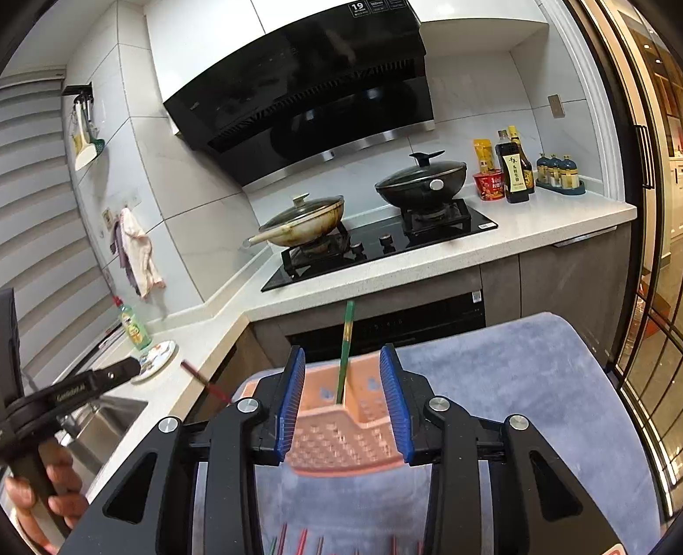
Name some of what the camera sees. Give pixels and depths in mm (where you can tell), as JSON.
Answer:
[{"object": "dark red chopstick", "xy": [204, 382]}, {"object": "grey-blue towel", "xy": [515, 386], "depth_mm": 300}, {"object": "pink slotted utensil holder", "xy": [340, 426], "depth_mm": 240}, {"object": "green chopstick", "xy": [345, 351], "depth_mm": 274}]

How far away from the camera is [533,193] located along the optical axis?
0.839m

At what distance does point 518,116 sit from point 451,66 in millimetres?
377

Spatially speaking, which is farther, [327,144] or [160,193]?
[327,144]

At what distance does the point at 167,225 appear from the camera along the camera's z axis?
0.705 metres

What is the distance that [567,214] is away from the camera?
577mm

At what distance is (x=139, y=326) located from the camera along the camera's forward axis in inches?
31.26

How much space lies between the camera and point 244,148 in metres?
0.972

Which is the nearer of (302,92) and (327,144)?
(302,92)

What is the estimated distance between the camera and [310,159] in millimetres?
1060

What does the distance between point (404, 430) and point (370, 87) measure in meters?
1.049

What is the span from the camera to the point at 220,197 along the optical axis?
1.013 m

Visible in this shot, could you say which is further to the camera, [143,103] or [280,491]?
[143,103]

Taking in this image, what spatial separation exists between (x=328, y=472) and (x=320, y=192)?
3.606 feet

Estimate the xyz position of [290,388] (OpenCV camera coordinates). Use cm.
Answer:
(-1.8, 3.9, 8.8)

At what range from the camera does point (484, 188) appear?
91.8 cm

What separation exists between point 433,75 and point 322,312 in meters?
1.083

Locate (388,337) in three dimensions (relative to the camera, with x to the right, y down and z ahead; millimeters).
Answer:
(134, 172, 760)
